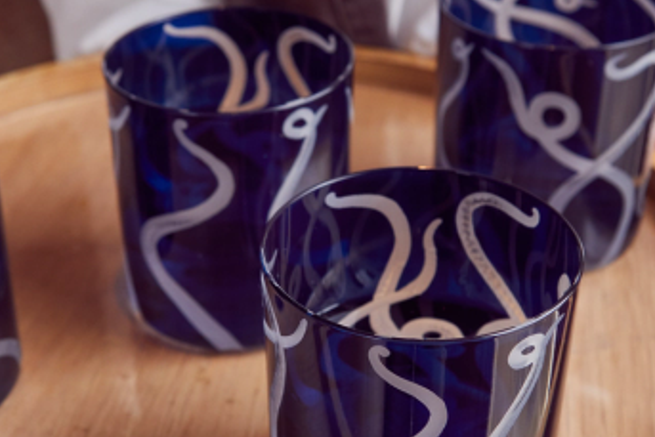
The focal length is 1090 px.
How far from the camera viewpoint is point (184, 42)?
0.49 m

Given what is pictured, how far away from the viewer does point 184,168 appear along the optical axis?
0.40m

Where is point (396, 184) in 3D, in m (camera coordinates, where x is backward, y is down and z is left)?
(-0.38, -0.01, -0.02)

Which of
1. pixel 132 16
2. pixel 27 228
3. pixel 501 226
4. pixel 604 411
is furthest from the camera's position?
pixel 132 16

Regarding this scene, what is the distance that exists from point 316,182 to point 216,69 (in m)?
0.11

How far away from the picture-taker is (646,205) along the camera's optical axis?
58 centimetres

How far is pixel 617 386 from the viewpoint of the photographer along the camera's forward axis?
46 cm

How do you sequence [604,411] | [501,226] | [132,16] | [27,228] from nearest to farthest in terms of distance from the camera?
[501,226]
[604,411]
[27,228]
[132,16]

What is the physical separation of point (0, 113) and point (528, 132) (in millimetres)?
331

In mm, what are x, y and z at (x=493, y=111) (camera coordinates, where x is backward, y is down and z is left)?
(-473, -45, -70)

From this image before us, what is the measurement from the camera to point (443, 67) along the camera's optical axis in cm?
49

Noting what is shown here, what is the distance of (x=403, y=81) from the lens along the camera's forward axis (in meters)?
0.67

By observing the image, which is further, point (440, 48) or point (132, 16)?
point (132, 16)

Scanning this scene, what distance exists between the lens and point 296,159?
41cm

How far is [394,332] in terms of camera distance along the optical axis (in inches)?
16.3

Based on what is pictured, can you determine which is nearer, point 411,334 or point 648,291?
point 411,334

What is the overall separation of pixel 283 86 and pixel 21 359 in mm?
172

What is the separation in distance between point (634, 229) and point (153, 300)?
0.23 metres

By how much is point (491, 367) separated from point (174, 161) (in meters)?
0.16

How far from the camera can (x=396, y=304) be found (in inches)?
16.3

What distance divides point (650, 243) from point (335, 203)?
0.23 meters

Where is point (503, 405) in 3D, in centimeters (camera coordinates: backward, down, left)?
(-31, 5, -5)

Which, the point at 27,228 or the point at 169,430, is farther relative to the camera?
the point at 27,228
